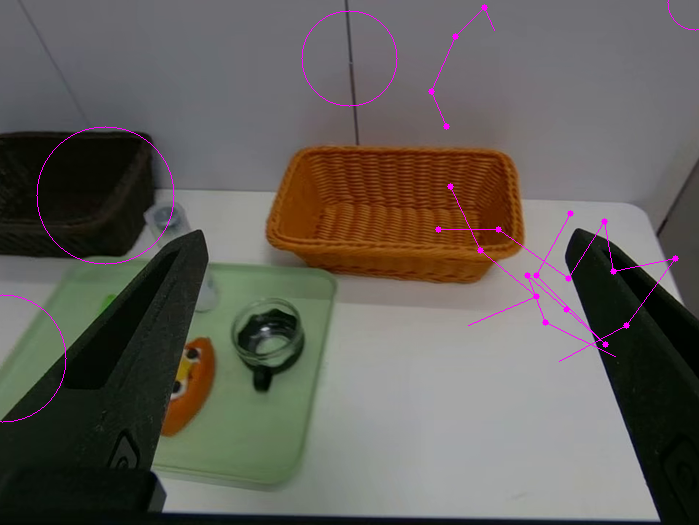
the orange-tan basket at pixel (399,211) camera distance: 67.4 cm
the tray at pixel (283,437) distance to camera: 46.9 cm
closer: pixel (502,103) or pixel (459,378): pixel (459,378)
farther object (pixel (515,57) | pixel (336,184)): pixel (336,184)
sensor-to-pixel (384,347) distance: 53.1 cm
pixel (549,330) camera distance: 52.9 cm
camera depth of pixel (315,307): 57.4 cm
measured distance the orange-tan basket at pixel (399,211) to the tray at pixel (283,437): 34.9 cm
